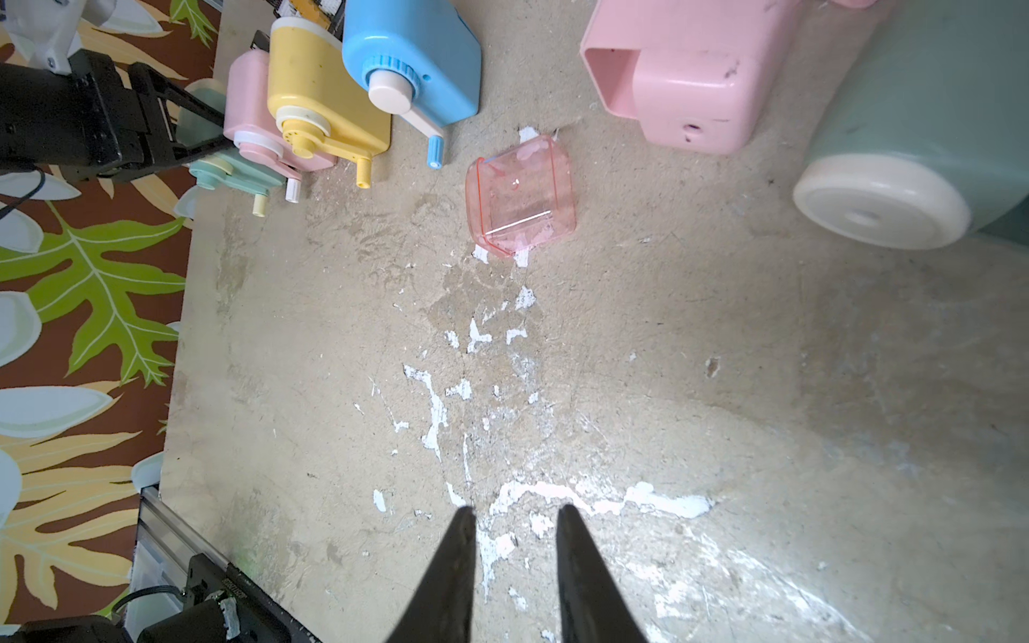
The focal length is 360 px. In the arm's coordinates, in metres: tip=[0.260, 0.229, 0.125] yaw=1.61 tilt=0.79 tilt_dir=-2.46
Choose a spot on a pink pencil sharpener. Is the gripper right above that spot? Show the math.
Pink pencil sharpener: pixel (691, 82)
Going straight down, the gripper lands at: (626, 451)
Error right in the image ≈ 0.046 m
Error up in the image ≈ 0.144 m
Image right, in the arm's axes = (cos(yaw), sin(yaw)) = (cos(1.61), sin(1.61)) = (-0.039, 0.999)
Image up, in the arm's axes = (-sin(yaw), cos(yaw)) = (-0.999, -0.039)
Move = error right × image right + error up × image up = 0.046 × (-0.039, 0.999) + 0.144 × (-0.999, -0.039) = (-0.146, 0.040) m
Target = tip + move = (0.260, 0.229) + (-0.146, 0.040) = (0.114, 0.269) m
Length of the move = √((-0.146)² + 0.040²) = 0.151 m
Lined up (within 0.02 m)? 0.151 ≥ 0.02, so no
